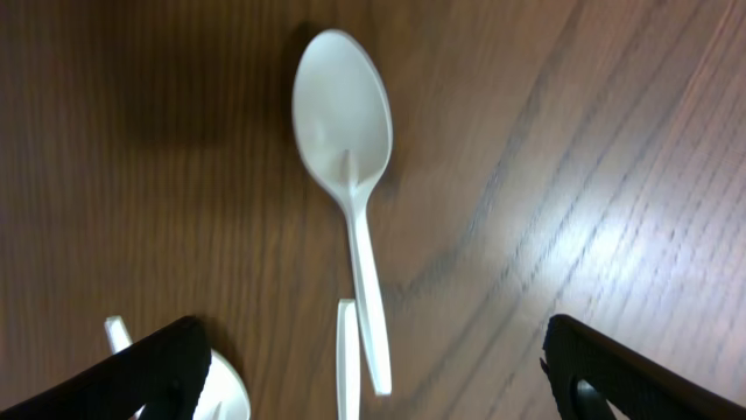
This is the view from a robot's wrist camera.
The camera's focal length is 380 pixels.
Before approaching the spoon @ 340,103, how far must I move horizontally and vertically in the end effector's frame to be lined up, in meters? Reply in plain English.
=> To line the gripper up with the spoon @ 340,103 in its own frame, it should move 0.012 m to the left and 0.047 m up.
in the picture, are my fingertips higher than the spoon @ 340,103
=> No.
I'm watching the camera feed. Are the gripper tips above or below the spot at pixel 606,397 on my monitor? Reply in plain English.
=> In the picture, the gripper tips are above the spot at pixel 606,397.
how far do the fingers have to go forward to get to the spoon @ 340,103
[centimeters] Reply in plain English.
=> The approach depth from the fingertips to the spoon @ 340,103 is about 8.1 cm.
